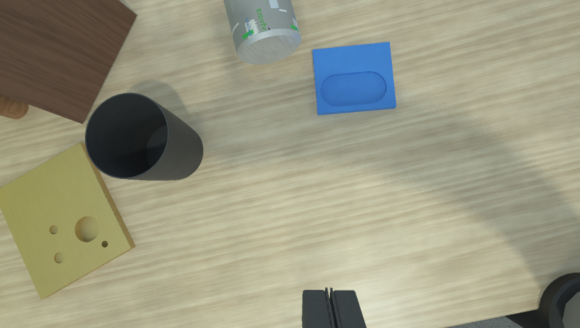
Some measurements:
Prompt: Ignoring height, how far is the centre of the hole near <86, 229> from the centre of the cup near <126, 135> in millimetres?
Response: 137mm

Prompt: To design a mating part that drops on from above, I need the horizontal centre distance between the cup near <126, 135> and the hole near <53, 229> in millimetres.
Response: 170mm

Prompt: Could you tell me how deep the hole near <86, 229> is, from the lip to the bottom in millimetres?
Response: 10mm

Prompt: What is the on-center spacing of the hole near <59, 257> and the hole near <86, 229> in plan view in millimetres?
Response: 47mm

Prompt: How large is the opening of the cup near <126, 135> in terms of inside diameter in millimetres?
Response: 77mm

